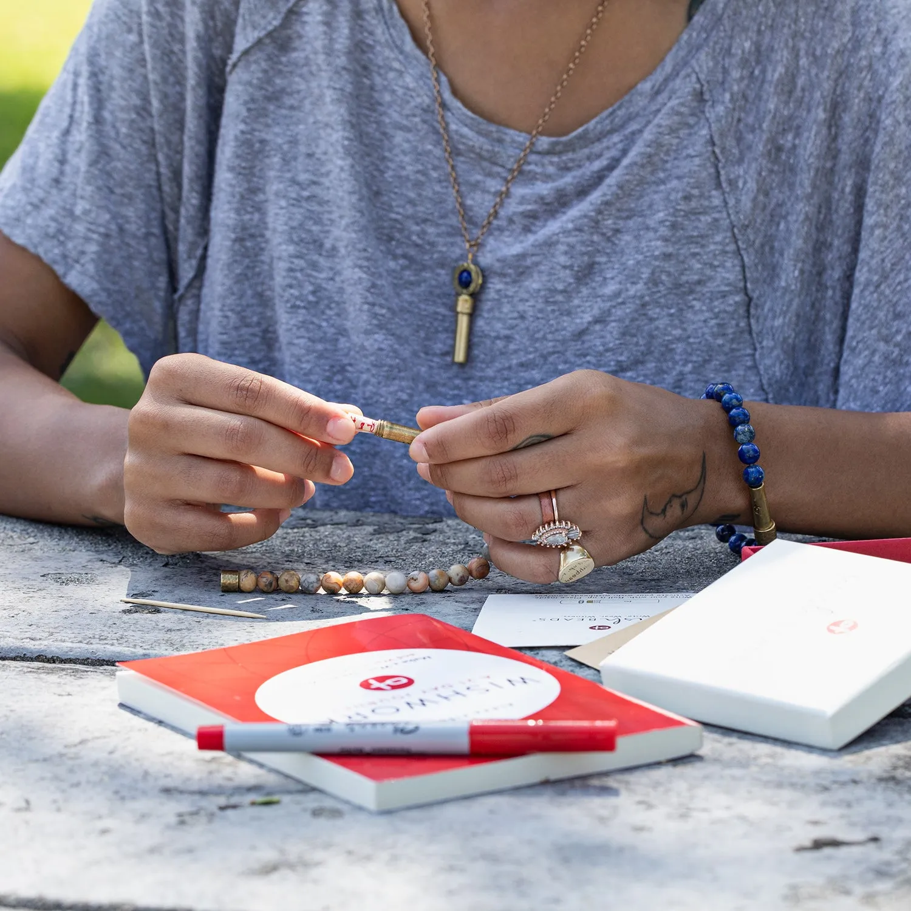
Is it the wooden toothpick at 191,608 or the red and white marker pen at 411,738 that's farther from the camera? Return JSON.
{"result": "wooden toothpick"}
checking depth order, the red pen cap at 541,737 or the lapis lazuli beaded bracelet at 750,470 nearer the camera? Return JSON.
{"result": "red pen cap"}
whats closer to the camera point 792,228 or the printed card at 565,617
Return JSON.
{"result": "printed card at 565,617"}
